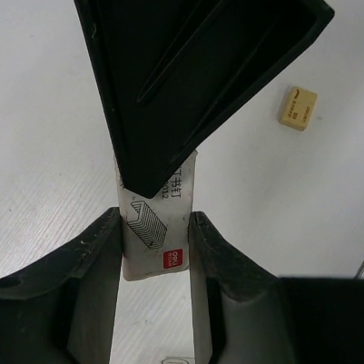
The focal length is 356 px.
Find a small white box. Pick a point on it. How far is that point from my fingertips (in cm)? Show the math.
Where the fingertips would meet: pixel (154, 217), depth ≈ 14.9 cm
Small white box: pixel (153, 257), depth ≈ 13.9 cm
Ahead = object depth - fingertip depth = 13.9 - 14.9 = -1.0 cm
Right of the fingertips ≈ 0.0 cm
Down from the fingertips ≈ 1.5 cm
Straight-line distance = sqrt(ahead^2 + right^2 + down^2) = sqrt((-1.0)^2 + 0.0^2 + 1.5^2) = 1.8 cm
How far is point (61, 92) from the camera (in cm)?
31.6
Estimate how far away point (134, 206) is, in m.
0.129
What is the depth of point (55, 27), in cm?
32.7
